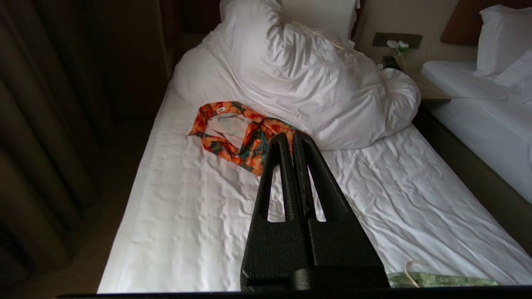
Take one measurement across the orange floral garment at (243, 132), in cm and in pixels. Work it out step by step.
True size ≈ 20.5 cm
Opposite edges: (229, 160), (254, 111)
Size in pixels = √((254 - 229)² + (160 - 111)²) = 55 px
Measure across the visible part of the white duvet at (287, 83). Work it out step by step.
True size ≈ 85.4 cm
Opposite edges: (206, 37), (382, 137)
Size in pixels = √((382 - 206)² + (137 - 37)²) = 202 px
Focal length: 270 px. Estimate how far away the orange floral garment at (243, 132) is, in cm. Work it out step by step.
Distance = focal length · true size / size in pixels = 270 · 20.5 / 55 = 100.6 cm
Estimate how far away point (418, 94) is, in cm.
122.3
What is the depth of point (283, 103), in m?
1.00
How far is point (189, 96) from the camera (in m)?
1.16
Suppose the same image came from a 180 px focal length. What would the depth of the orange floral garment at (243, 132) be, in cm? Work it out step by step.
Distance = focal length · true size / size in pixels = 180 · 20.5 / 55 = 67.1 cm
